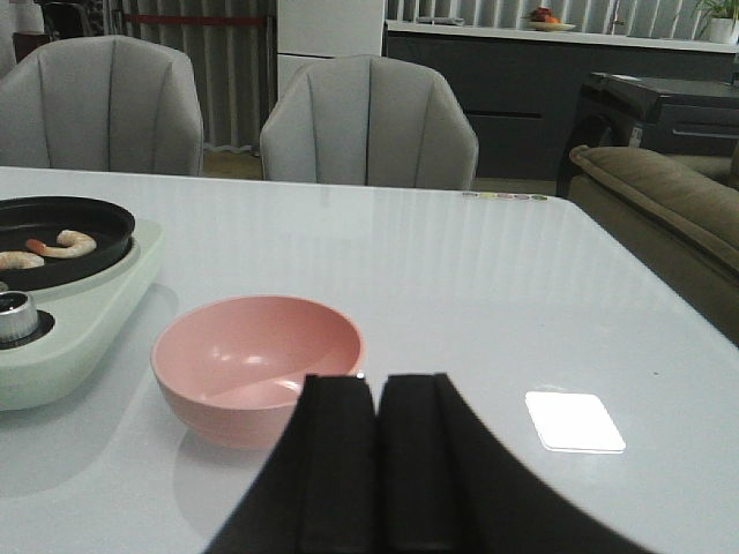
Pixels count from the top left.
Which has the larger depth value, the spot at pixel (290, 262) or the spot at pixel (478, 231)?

The spot at pixel (478, 231).

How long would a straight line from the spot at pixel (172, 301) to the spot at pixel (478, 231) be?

41.0 centimetres.

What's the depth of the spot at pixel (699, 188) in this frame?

128.3 centimetres.

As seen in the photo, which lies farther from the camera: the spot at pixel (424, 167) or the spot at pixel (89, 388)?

The spot at pixel (424, 167).

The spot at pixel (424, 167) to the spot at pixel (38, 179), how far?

79.3 centimetres.

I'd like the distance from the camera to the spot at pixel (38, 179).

83.1 centimetres.

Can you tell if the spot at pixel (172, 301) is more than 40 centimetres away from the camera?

Yes.

